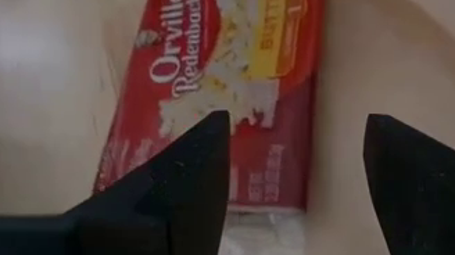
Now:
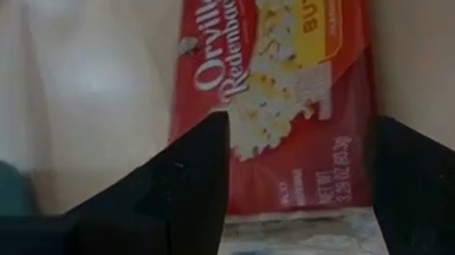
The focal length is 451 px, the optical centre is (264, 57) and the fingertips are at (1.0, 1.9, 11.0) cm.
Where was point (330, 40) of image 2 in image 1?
[282, 61]
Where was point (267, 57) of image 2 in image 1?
[222, 64]
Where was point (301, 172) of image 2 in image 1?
[237, 171]
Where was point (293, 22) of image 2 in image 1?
[252, 38]
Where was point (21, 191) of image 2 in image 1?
out of view
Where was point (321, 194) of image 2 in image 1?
[251, 192]
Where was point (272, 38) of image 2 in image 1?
[230, 47]
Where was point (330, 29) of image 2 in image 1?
[284, 51]
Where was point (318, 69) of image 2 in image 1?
[267, 84]
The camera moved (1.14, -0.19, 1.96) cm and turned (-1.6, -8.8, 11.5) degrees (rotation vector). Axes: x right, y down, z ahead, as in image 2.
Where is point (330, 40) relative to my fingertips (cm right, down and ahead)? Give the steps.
Same point in image 1: (282, 61)
Lens distortion: small
Without the rotation = (282, 61) rotated by (1.6, 8.8, -11.5) degrees = (351, 38)
Disparity in x = 351 - 330 = 21 px
Pixels from centre = 351 - 264 = 87 px
Depth = (focal length · move right - pixels from centre · move ahead) / disparity = (451 · 1.14 - 87 · 1.96) / 21 = (514.14 - 170.52) / 21 = 343.62 / 21 = 16.4 cm
Right of the camera = (x - centre x) · depth / focal length = (330 - 264) · 16.4 / 451 = 2.4 cm
Down from the camera = (y - centre y) · depth / focal length = (40 - 57) · 16.4 / 451 = -0.6 cm
Offset = (right, down, depth) - fingertips = (2.4, -0.6, 16.4) - (1.0, 1.9, 11.0) = (1.4, -2.5, 5.4) cm
If I closed now, would that point be between the fingertips? no
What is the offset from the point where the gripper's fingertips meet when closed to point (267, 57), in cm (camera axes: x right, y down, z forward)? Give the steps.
Same point in image 1: (222, 64)
Lens distortion: small
Without the rotation = (222, 64) rotated by (1.6, 8.8, -11.5) degrees = (292, 53)
Disparity in x = 292 - 267 = 25 px
Pixels from centre = 292 - 264 = 28 px
Depth = (focal length · move right - pixels from centre · move ahead) / disparity = (451 · 1.14 - 28 · 1.96) / 25 = (514.14 - 54.88) / 25 = 459.26 / 25 = 18.4 cm
Right of the camera = (x - centre x) · depth / focal length = (267 - 264) · 18.4 / 451 = 0.1 cm
Down from the camera = (y - centre y) · depth / focal length = (57 - 57) · 18.4 / 451 = 0.0 cm
Offset = (right, down, depth) - fingertips = (0.1, 0.0, 18.4) - (1.0, 1.9, 11.0) = (-0.9, -1.9, 7.4) cm
If I closed now, would that point be between the fingertips? no
